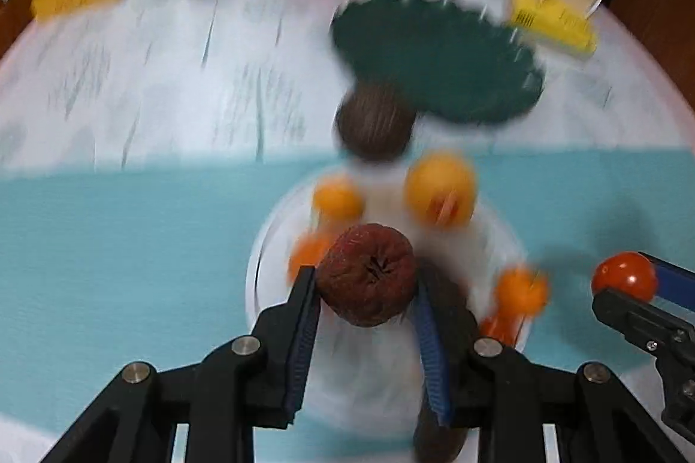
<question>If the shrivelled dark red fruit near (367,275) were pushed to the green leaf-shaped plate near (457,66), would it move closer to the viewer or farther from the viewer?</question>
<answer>farther</answer>
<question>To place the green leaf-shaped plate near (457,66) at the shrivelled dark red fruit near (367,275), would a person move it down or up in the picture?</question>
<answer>down</answer>
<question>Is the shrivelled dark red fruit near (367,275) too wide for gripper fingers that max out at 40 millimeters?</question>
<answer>No.</answer>
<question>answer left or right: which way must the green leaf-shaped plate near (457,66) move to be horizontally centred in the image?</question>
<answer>left</answer>
